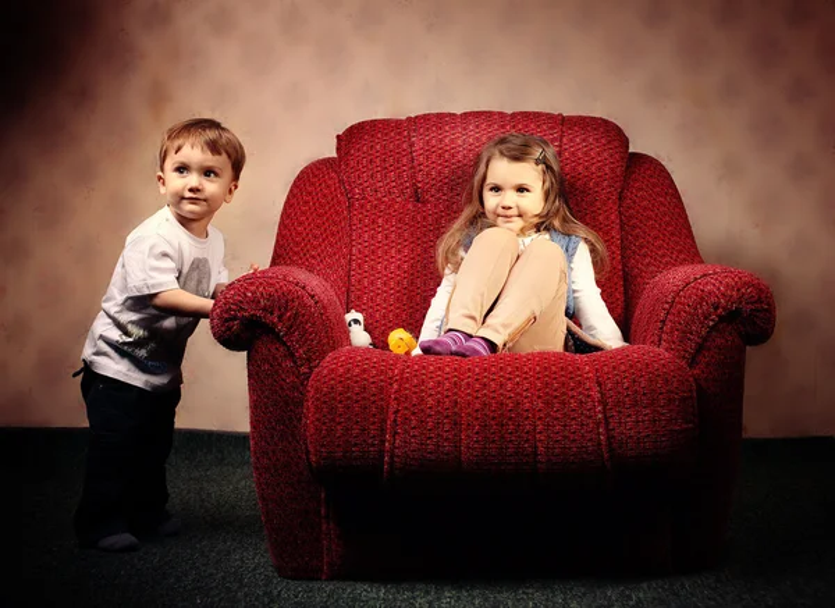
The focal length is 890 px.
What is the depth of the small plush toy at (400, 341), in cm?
216.6
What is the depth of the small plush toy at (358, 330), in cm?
215.0
